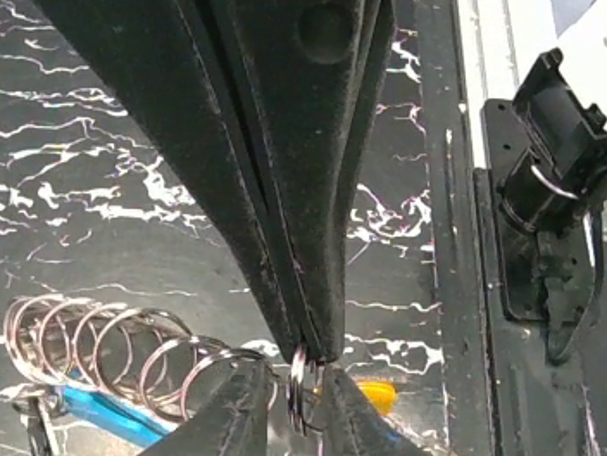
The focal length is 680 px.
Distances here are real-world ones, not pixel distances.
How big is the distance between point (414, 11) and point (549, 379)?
0.35 meters

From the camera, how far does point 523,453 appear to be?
0.44 meters

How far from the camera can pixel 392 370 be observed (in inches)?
17.89

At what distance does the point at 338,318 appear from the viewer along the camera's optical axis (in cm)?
14.1

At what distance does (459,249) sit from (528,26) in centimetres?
25.1

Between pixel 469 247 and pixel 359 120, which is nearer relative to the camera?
pixel 359 120

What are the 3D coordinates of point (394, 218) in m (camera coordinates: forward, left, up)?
(0.517, -0.069, 0.006)

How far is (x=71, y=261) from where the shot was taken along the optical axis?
46.9cm

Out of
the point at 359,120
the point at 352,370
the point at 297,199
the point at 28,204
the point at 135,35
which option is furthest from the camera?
the point at 28,204

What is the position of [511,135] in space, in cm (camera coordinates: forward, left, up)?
(56.2, -17.0, 7.4)

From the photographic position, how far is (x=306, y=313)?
13.5cm

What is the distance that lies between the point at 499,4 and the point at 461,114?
0.447 feet

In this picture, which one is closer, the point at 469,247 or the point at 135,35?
the point at 135,35

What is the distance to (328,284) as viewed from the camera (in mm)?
130

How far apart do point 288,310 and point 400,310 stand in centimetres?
35.4

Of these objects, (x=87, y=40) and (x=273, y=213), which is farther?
(x=273, y=213)

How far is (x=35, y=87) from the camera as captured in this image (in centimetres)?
54.2

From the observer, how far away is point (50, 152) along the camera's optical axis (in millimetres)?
512

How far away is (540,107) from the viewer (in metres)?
0.43

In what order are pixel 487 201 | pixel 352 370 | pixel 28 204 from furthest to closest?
pixel 487 201, pixel 28 204, pixel 352 370

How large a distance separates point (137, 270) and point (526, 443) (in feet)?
0.96

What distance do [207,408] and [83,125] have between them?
46.0cm

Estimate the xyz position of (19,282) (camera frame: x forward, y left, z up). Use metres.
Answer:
(0.458, 0.193, -0.037)
